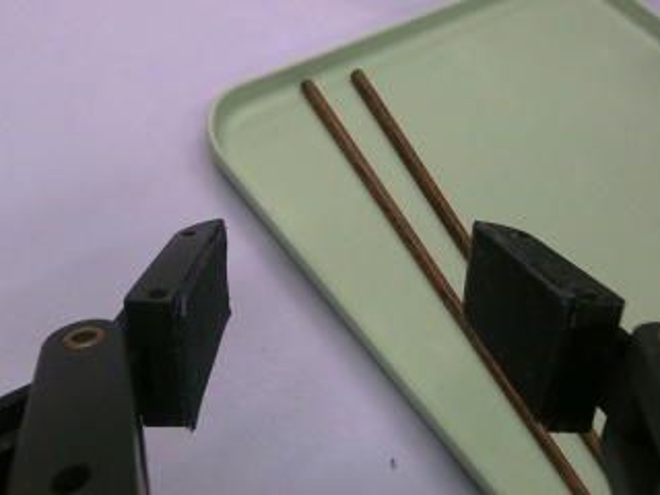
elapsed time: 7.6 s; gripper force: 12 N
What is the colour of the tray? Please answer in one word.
Green
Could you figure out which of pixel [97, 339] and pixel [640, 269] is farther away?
Pixel [640, 269].
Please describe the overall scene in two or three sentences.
A light green tray with rounded corners rests on a pale, lavender-tinted surface. Two slender brown sticks resembling chopsticks lie side by side in the tray. The black jaws of a gripper are visible in the foreground, one on the left and one on the right.
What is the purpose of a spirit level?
A spirit level is used to check whether a surface is horizontal or vertical.
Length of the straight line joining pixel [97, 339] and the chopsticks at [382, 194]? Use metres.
Roughly 0.165 m.
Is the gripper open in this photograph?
Yes, the two jaws of the gripper are apart.
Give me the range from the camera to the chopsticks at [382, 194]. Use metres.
Roughly 0.216 m.
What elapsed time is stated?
The stated elapsed time is 7.6 s.
